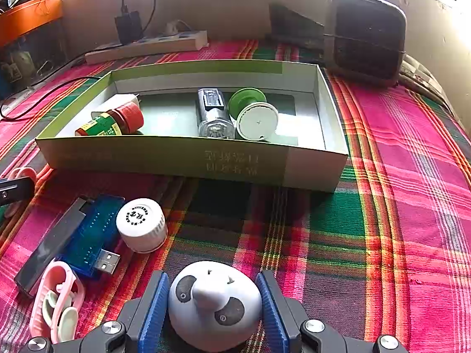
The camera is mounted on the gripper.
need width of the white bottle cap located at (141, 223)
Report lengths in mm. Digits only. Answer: 26
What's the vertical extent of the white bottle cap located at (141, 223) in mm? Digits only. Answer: 19
